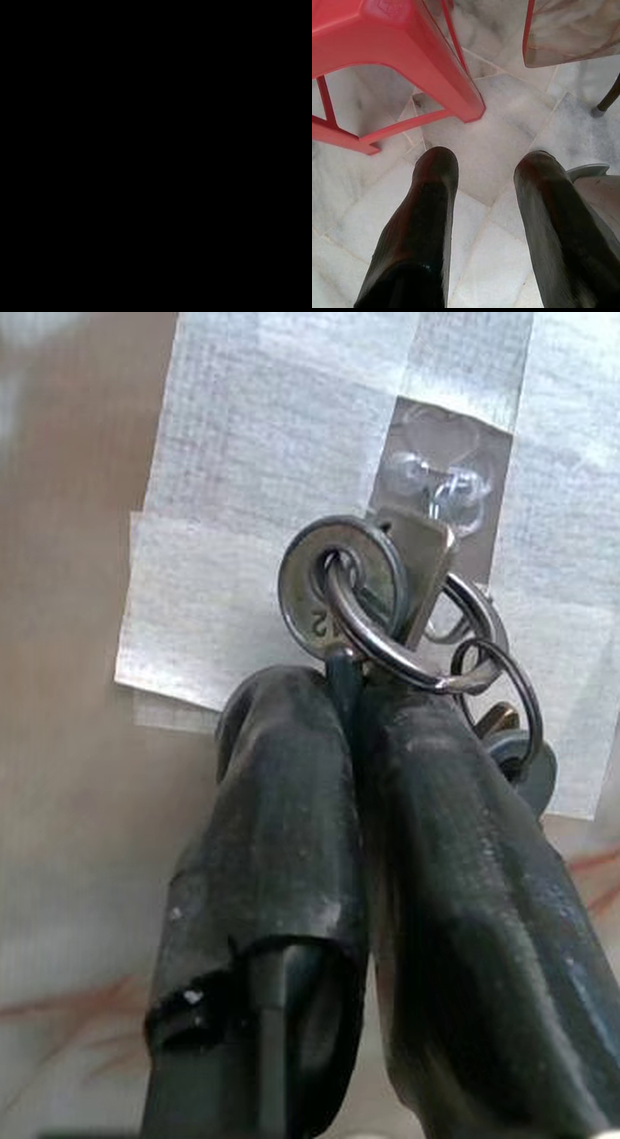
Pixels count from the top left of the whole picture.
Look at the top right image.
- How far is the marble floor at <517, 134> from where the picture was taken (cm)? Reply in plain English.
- The marble floor at <517, 134> lies at roughly 63.7cm from the camera.
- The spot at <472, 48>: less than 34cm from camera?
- No
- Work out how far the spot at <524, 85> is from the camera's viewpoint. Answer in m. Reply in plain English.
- From the viewpoint of this photo, the spot at <524, 85> is 0.635m away.
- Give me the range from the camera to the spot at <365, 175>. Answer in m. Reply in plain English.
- Along the camera's viewing axis, the spot at <365, 175> is 0.691m out.
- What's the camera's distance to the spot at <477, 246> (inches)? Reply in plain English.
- The estimated depth of the spot at <477, 246> from the camera is 25.4in.
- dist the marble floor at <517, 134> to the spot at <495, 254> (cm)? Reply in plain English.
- The marble floor at <517, 134> and the spot at <495, 254> are 29.9cm apart.
